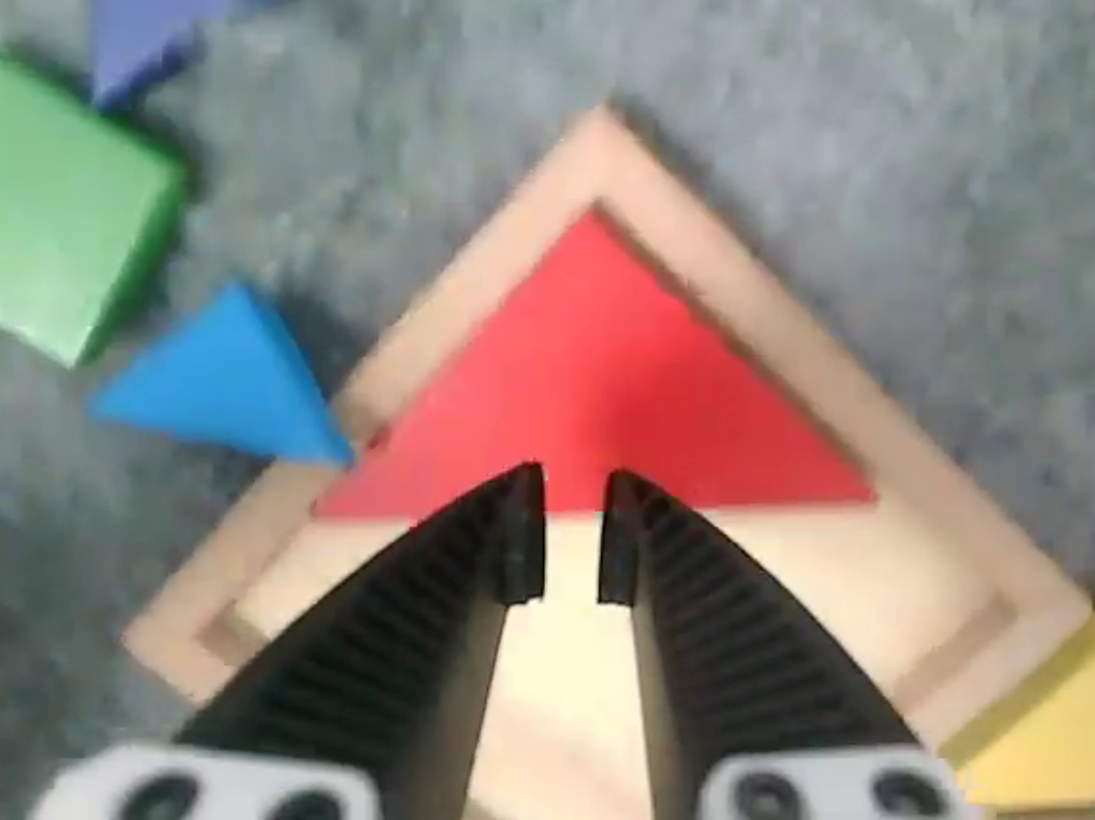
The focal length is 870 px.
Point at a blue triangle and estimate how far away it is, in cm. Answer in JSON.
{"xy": [228, 381], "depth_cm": 13.4}
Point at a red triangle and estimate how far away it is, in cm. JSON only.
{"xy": [591, 375], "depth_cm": 14.0}
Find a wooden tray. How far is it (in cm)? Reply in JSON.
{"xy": [931, 587], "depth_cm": 15.7}
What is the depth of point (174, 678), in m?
0.152
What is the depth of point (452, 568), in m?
0.102
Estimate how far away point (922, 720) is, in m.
0.157
